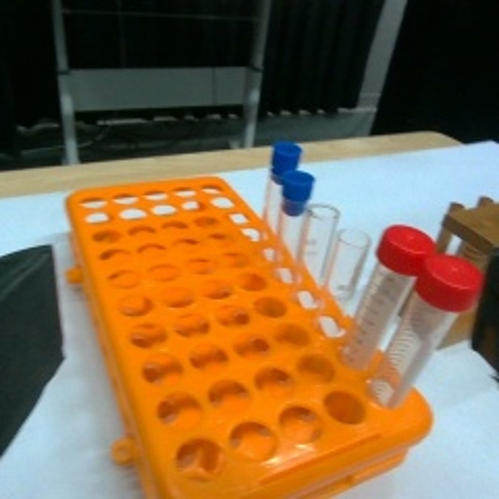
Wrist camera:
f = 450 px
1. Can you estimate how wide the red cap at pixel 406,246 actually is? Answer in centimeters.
1.7 cm
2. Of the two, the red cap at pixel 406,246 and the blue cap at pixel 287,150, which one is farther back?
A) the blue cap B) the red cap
A) the blue cap
